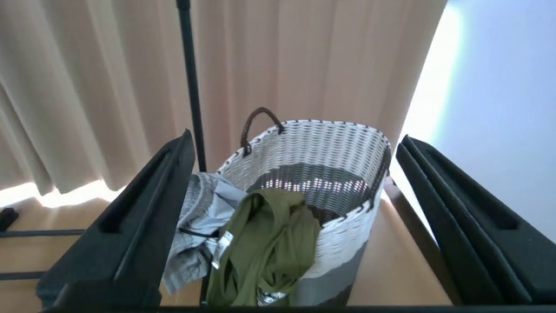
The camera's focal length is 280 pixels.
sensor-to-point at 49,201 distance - 1.030 m
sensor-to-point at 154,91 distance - 0.943 m
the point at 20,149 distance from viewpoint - 0.964 m
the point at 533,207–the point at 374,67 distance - 0.636 m
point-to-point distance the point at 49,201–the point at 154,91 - 0.577 m
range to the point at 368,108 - 1.110 m
